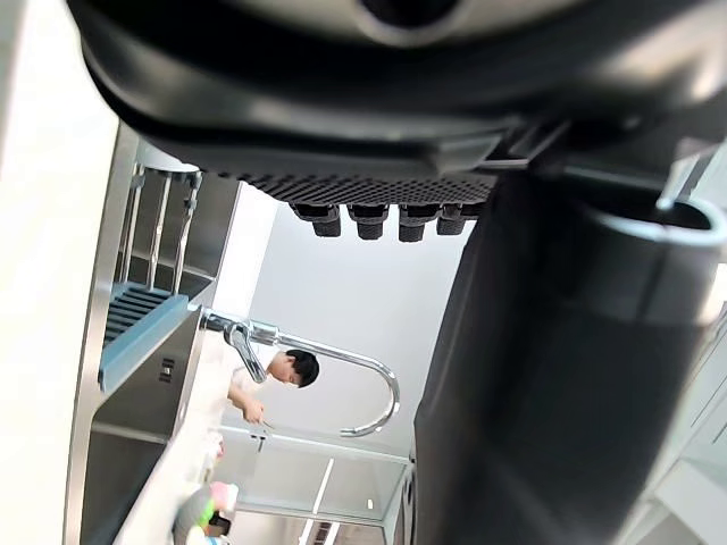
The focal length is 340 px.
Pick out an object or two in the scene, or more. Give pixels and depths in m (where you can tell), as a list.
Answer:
- faucet (393, 391)
- palm (374, 91): 0.045 m

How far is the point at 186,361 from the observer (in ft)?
1.879

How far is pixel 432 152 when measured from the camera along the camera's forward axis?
0.052m

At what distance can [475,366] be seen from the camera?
5.6 cm

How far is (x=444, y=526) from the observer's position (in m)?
0.064

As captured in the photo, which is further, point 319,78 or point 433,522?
point 433,522

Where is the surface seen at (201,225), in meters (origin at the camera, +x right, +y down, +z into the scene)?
(-0.292, -0.106, 0.555)

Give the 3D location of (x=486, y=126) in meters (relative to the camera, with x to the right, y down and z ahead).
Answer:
(0.015, -0.023, 0.047)

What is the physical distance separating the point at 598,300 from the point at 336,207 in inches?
4.04

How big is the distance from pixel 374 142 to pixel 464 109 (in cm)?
1.3

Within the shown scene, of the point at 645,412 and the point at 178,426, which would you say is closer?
the point at 645,412

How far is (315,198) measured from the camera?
9.7 cm

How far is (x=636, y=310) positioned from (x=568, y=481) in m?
0.028

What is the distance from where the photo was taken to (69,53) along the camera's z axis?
0.183m

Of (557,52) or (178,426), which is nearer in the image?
(557,52)

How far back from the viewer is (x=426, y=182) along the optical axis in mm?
65

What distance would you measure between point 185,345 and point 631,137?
64.3cm

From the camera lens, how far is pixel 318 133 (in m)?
0.050
